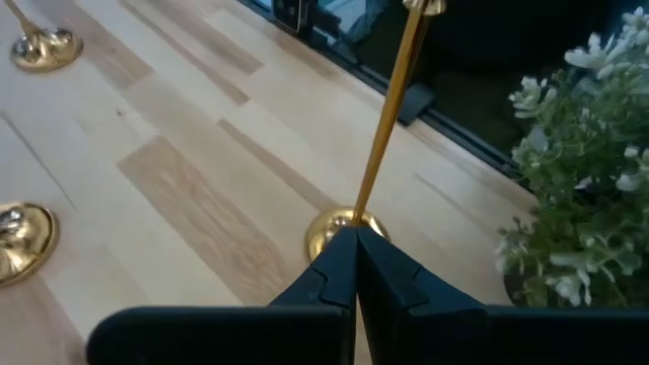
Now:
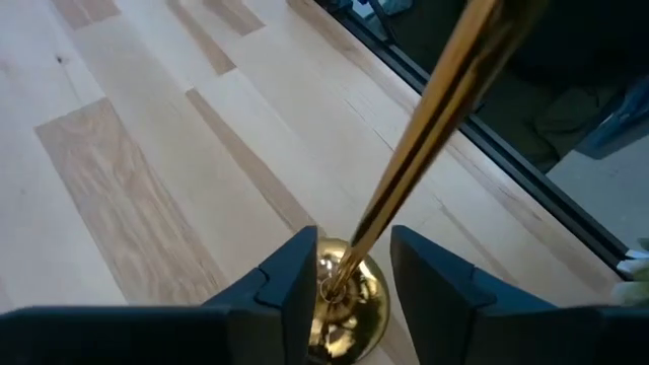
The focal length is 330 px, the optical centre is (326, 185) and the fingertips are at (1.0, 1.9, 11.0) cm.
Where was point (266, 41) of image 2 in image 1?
[267, 76]
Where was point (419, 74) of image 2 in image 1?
[384, 83]
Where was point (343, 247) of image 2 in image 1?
[351, 210]
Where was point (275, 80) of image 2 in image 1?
[281, 104]
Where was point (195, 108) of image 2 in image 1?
[226, 132]
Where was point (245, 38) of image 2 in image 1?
[252, 76]
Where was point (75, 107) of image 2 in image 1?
[140, 145]
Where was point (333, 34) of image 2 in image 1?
[316, 64]
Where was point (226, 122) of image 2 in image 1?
[252, 139]
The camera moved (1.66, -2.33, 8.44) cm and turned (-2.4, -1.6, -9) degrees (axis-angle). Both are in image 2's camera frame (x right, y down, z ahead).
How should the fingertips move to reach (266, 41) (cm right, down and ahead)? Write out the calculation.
Match in image 1: (267, 76)
Lens distortion: small
Without the rotation = (267, 76) rotated by (2.4, 1.6, 9) degrees = (295, 54)
Disparity in x = 295 - 266 = 29 px
Pixels from centre = 295 - 326 = -31 px
Depth = (focal length · move right - pixels from centre · move ahead) / disparity = (330 · 1.66 - (-31) · 8.44) / 29 = (547.8 - (-261.64)) / 29 = 809.44 / 29 = 27.9 cm
Right of the camera = (x - centre x) · depth / focal length = (266 - 326) · 27.9 / 330 = -5.1 cm
Down from the camera = (y - centre y) · depth / focal length = (41 - 185) · 27.9 / 330 = -12.2 cm
From the fingertips = (right, down, depth) - fingertips = (-5.1, -12.2, 27.9) - (1.0, 1.9, 11.0) = (-6.1, -14.1, 16.9) cm
Between the fingers? no
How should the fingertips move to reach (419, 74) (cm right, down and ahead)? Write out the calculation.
Match in image 1: (384, 83)
Lens distortion: small
Without the rotation = (384, 83) rotated by (2.4, 1.6, 9) degrees = (411, 78)
Disparity in x = 411 - 419 = -8 px, too small to triangulate
Depth ≈ 26.7 cm
Right of the camera = (x - centre x) · depth / focal length = (419 - 326) · 26.7 / 330 = 7.5 cm
Down from the camera = (y - centre y) · depth / focal length = (74 - 185) · 26.7 / 330 = -9.0 cm
From the fingertips = (right, down, depth) - fingertips = (7.5, -9.0, 26.7) - (1.0, 1.9, 11.0) = (6.5, -10.9, 15.7) cm
Between the fingers? no
